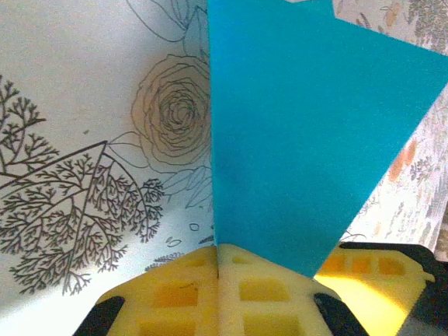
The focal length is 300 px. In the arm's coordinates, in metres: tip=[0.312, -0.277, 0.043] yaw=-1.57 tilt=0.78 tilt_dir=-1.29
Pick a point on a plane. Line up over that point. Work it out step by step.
Plane: at (303, 117)
Spot straight below the gripper: (168, 229)
Error right in the image ≈ 0.034 m
Error up in the image ≈ 0.041 m
Image right, in the arm's axes = (cos(yaw), sin(yaw)) = (cos(-1.57), sin(-1.57)) = (0.001, -1.000)
Image up, in the arm's axes = (-sin(yaw), cos(yaw)) = (1.000, 0.001)
Move = error right × image right + error up × image up = 0.034 × (0.001, -1.000) + 0.041 × (1.000, 0.001) = (0.041, -0.034) m
New position = tip + move = (0.312, -0.277) + (0.041, -0.034) = (0.353, -0.311) m
Length of the move = √(0.041² + (-0.034)²) = 0.053 m
Lined up to begin with (within 0.02 m)? 0.053 ≥ 0.02, so no
